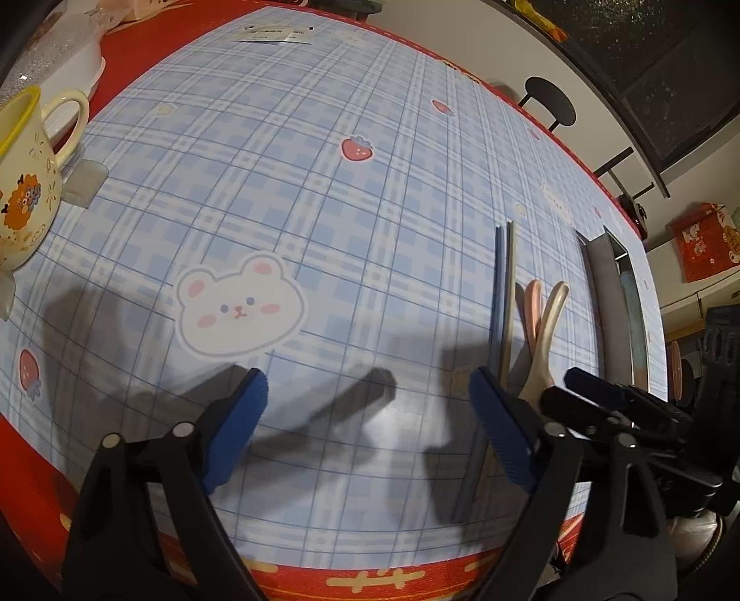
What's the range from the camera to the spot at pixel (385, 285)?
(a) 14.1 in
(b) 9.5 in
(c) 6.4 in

(c) 6.4 in

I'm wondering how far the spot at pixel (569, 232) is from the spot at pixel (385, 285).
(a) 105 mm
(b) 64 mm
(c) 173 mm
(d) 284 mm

(d) 284 mm

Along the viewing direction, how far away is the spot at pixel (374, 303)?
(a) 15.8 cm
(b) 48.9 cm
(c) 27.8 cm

(a) 15.8 cm

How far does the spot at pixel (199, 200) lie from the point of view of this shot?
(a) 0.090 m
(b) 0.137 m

(b) 0.137 m

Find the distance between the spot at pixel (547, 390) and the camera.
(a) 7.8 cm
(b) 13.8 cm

(b) 13.8 cm

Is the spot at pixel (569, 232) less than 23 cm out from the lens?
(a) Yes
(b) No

(b) No

